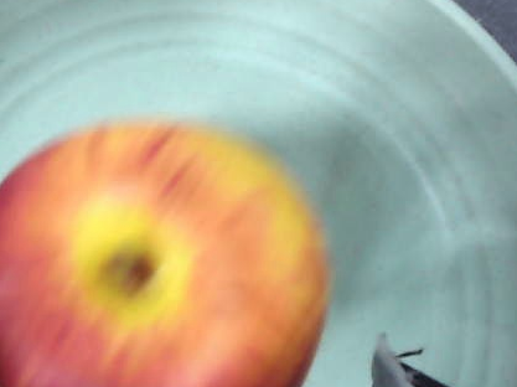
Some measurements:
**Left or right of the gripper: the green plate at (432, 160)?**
right

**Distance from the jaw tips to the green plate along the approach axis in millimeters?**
around 29 mm

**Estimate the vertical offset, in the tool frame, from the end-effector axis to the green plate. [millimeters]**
up 44 mm

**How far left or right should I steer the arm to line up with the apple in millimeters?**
left 6 mm

